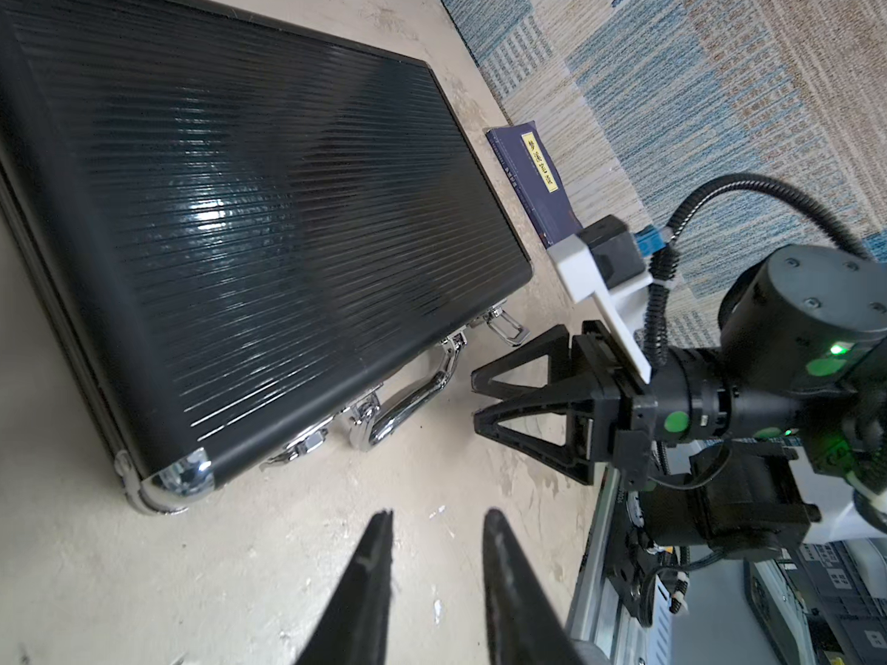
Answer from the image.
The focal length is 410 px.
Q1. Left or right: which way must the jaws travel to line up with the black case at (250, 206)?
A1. left

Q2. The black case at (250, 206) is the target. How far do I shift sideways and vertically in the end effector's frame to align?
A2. left 86 mm; up 39 mm

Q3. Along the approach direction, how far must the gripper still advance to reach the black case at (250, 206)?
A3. approximately 119 mm

